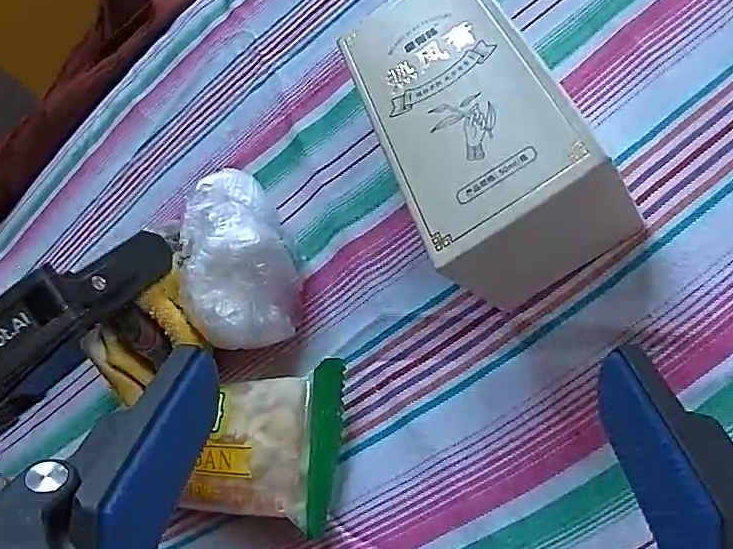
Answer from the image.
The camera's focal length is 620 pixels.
Exceeds 1 inch in width: the white box located at column 511, row 191? Yes or no?
yes
Looking at this picture, how long is the white box located at column 511, row 191?
4 inches
Need depth of the white box located at column 511, row 191 from the camera.
6 inches
Between the small snack packet located at column 267, row 462 and the white box located at column 511, row 191, what's the distance?
5 inches
